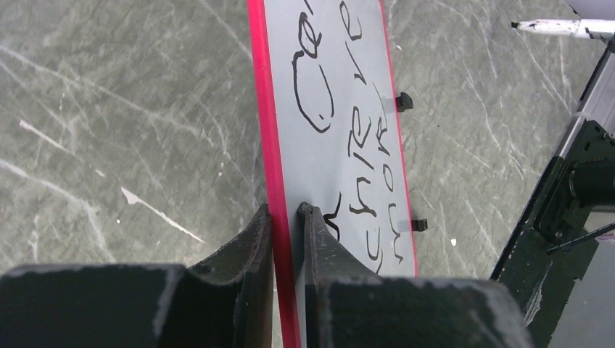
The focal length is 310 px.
Q1. So which is further, the spot at pixel (x=263, y=48) or the spot at pixel (x=37, y=87)?
A1. The spot at pixel (x=37, y=87)

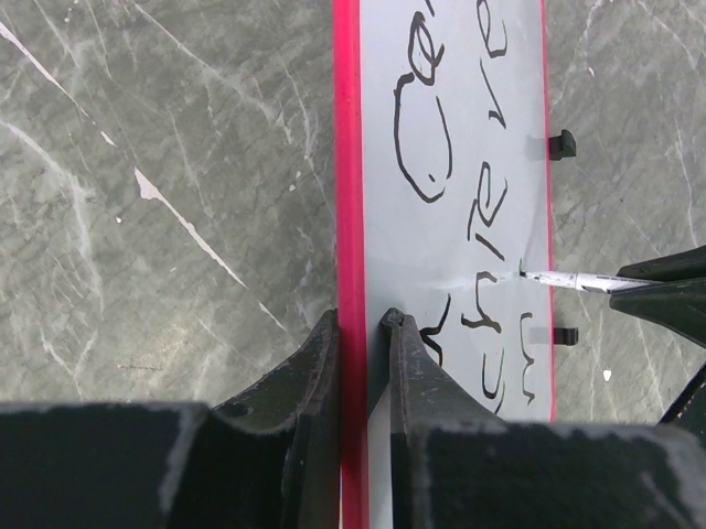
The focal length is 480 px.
Q2. So which is further, the spot at pixel (x=671, y=397) or the spot at pixel (x=450, y=321)?
A2. The spot at pixel (x=671, y=397)

